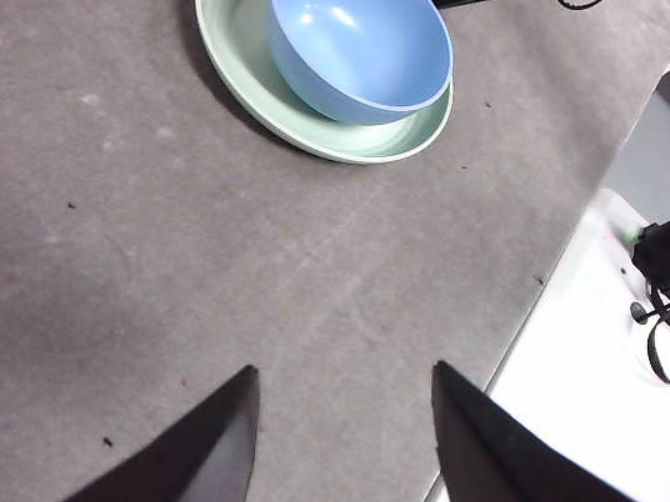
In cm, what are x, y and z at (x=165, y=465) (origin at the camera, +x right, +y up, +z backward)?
(-2.4, -3.1, -8.3)

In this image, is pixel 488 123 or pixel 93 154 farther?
pixel 488 123

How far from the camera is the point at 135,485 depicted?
0.256ft

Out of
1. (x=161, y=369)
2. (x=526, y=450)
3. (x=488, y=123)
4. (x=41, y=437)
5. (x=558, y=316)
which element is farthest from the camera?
(x=488, y=123)

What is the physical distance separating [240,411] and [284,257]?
248mm

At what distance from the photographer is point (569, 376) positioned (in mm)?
416

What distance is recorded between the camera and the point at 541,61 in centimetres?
56.1

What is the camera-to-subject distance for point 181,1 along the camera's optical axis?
39.1 centimetres

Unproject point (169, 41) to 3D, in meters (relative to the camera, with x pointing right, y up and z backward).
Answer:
(-0.108, 0.137, -0.373)

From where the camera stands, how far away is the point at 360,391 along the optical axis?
338 millimetres

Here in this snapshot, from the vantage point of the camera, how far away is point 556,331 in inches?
16.83

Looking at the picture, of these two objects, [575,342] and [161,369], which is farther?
[575,342]

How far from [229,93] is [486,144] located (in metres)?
0.222

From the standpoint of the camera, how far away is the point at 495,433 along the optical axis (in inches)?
3.50

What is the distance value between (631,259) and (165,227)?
0.403 metres

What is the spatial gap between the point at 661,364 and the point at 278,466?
0.343 meters

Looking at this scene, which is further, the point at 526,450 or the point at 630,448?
the point at 630,448

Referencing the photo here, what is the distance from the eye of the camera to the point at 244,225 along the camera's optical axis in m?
0.345

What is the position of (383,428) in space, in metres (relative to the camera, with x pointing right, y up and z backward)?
(0.028, -0.105, -0.335)

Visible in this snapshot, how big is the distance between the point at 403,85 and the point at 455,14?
15.9 cm

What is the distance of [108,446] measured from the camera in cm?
27.0

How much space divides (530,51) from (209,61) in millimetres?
336

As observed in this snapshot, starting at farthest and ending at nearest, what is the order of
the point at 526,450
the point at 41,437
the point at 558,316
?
the point at 558,316, the point at 41,437, the point at 526,450
